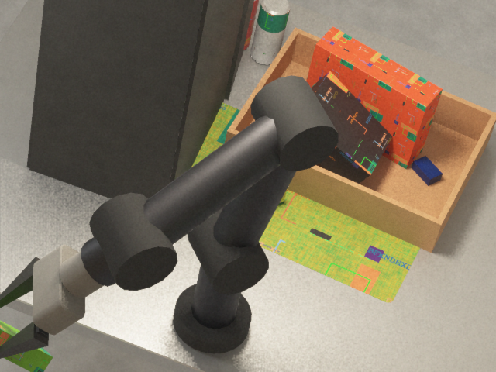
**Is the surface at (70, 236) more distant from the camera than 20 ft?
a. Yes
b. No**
b. No

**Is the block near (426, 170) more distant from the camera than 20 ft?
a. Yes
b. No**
b. No

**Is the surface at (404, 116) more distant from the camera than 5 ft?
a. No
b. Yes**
b. Yes

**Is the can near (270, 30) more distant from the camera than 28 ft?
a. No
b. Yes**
a. No

